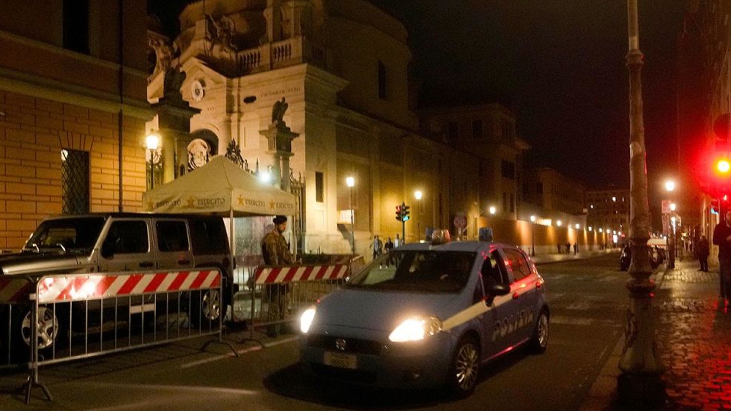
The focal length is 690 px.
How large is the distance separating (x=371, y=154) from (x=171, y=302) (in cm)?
2830

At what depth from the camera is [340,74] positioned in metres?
38.0

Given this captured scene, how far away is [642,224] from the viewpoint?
7.54m

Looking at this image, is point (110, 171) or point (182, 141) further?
point (182, 141)

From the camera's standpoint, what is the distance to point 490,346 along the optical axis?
8068 millimetres

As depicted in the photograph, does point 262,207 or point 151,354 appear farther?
point 262,207

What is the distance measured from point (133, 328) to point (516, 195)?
192ft

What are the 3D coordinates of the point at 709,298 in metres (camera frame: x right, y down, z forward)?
(8.53, 2.30, 17.52)

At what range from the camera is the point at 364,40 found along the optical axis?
129 feet

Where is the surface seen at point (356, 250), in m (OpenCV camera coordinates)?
(-0.47, 2.27, 34.72)

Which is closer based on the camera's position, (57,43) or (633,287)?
(633,287)

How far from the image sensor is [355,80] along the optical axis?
3932cm

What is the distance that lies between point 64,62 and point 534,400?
13.0m

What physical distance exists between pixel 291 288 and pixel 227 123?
2345 cm

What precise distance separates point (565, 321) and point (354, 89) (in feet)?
89.6

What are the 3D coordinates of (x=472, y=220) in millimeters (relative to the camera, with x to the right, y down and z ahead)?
(8690, 1231, 56471)

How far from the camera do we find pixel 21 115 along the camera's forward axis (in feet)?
47.5

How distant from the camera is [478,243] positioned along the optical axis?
28.8ft

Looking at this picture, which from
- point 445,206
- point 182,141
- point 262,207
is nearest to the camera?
point 262,207

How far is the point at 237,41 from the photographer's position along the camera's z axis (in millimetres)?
36965

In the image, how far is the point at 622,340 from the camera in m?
11.1

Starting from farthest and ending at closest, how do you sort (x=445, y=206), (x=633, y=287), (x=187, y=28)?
(x=445, y=206), (x=187, y=28), (x=633, y=287)

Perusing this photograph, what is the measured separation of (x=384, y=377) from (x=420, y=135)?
129 ft
